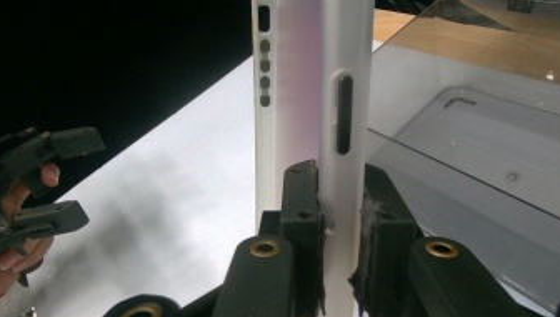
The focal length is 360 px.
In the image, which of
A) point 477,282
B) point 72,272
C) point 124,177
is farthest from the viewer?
point 124,177

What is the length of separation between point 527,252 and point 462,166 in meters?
0.13

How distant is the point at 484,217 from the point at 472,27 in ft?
0.65

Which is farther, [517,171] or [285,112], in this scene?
[517,171]

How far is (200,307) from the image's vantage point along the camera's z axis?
6.5 cm

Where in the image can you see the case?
(319, 80)

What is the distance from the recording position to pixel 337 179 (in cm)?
8.0

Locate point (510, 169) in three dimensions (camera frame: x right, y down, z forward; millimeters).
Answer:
(189, 9, 287)

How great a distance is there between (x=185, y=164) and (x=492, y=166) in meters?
0.33

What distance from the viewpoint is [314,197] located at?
0.285 ft

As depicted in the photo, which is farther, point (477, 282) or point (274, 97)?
point (274, 97)

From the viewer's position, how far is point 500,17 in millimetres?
294

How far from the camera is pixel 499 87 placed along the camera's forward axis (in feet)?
1.15

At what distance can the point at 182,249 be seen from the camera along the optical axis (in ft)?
1.17

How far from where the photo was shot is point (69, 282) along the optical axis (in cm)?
38.1

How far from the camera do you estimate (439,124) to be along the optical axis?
34.8 centimetres

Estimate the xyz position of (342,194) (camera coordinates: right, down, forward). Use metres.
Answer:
(0.014, 0.008, 0.081)
